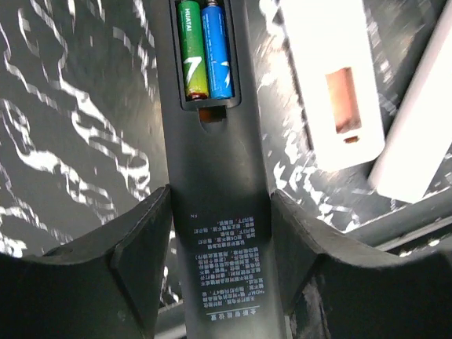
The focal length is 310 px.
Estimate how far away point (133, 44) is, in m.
0.219
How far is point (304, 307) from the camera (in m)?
0.079
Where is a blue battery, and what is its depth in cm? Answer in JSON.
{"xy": [213, 25], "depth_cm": 13.8}
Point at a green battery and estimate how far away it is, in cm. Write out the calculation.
Location: (189, 11)
Edges: (181, 50), (203, 48)
Span in pixels = sqrt((203 - 181)**2 + (50 - 48)**2) = 22 px
Physical span ~ 1.0 cm
Depth = focal length * physical span / span in pixels = 310 * 1.0 / 22 = 14.1 cm
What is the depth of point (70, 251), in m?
0.069
